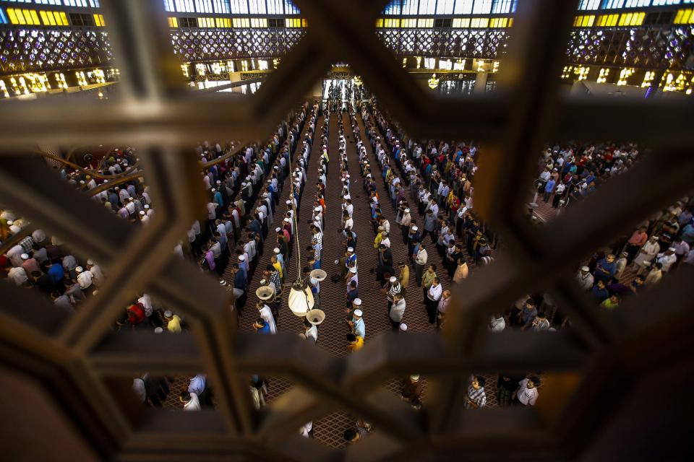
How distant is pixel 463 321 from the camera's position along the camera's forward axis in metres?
0.99

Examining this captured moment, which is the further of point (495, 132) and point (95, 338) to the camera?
point (95, 338)

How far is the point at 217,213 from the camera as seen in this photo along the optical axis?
37.2 ft

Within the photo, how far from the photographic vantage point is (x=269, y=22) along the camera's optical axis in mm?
29422

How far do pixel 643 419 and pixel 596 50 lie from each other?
2202cm

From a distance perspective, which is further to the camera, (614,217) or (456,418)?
(456,418)

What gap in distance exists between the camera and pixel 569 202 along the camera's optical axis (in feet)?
40.0

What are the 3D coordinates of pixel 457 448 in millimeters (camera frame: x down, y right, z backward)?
(812, 411, -1328)

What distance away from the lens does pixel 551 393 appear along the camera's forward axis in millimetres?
1335

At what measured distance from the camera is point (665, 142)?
74 cm

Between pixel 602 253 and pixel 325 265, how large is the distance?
7.14 meters

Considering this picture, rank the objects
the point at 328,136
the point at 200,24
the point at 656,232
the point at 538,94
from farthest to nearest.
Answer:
the point at 200,24 > the point at 328,136 > the point at 656,232 > the point at 538,94

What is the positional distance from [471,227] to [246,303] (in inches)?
252

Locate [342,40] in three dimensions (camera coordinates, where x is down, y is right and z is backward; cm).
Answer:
(-39, -1, -72)

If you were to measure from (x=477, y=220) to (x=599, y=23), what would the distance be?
2035 centimetres

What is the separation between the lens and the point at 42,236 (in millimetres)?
9055

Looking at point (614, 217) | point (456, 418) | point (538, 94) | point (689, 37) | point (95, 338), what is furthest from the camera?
point (689, 37)

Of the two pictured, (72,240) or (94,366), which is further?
(94,366)

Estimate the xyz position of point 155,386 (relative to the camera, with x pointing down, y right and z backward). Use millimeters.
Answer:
(2511, -3094, -5746)

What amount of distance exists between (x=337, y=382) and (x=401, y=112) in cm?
85

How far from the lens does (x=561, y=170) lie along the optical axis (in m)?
14.1

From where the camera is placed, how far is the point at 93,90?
17.9 metres

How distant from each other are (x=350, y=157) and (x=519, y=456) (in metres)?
18.8
